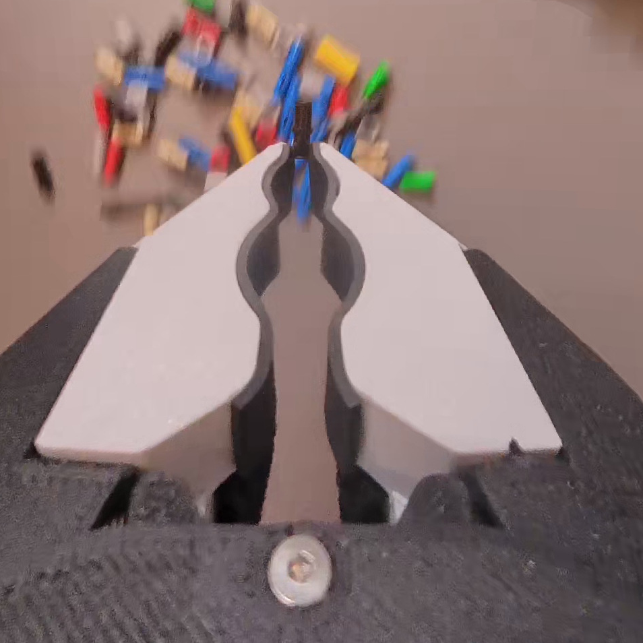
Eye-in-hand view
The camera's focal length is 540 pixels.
Input: Depth estimate for the small black pin at (x=302, y=121), please. Measure in m. Digits only.
Output: 0.151
Input: how far between the spot at pixel (x=542, y=4) and the small black pin at (x=302, y=121)
Measure in m. Digits only.
Output: 0.106
Input: please estimate depth for the spot at pixel (x=619, y=418)
Measure in m. Digits only.
Output: 0.074
Input: Now determine: the spot at pixel (x=318, y=233) or the spot at pixel (x=106, y=300), which is farther from the camera?
Output: spot at pixel (x=318, y=233)
Input: The spot at pixel (x=542, y=4) is how far from the camera (m)? Digits only.
Output: 0.179
Input: Which is nearer in depth, the spot at pixel (x=393, y=458) or the spot at pixel (x=402, y=627)?
Output: spot at pixel (x=402, y=627)
